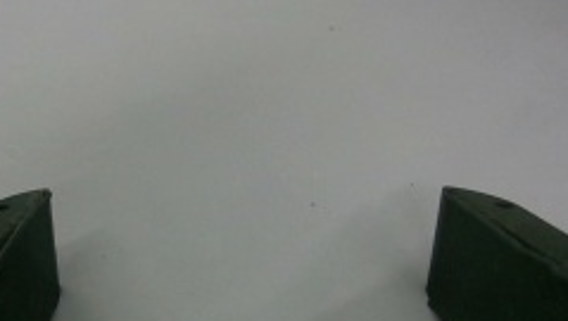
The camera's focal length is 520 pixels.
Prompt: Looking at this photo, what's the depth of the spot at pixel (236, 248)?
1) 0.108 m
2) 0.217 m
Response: 1

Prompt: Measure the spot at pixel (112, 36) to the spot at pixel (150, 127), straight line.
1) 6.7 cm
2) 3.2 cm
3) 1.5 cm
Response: 2

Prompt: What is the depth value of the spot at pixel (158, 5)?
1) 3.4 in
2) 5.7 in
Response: 2

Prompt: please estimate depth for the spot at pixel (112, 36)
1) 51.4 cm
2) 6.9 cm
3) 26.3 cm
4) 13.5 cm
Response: 4

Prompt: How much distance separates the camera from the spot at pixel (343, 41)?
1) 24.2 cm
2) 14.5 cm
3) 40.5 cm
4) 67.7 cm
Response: 2

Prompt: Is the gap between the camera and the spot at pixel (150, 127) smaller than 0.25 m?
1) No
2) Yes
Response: 2

